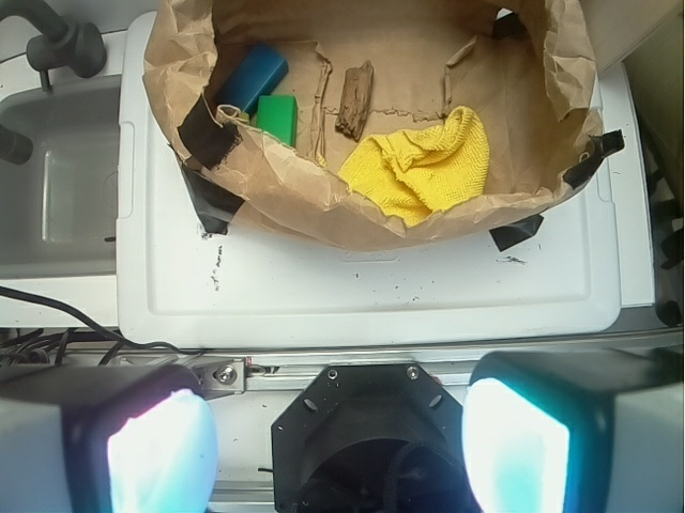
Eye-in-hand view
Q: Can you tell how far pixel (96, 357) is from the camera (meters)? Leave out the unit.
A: 0.291
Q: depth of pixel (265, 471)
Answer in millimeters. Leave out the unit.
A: 286
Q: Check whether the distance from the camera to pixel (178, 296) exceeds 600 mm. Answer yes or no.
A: no
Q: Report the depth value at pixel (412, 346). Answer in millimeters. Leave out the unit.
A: 278
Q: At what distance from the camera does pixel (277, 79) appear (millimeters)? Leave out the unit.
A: 281
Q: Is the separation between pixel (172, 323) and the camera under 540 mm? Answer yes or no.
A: yes
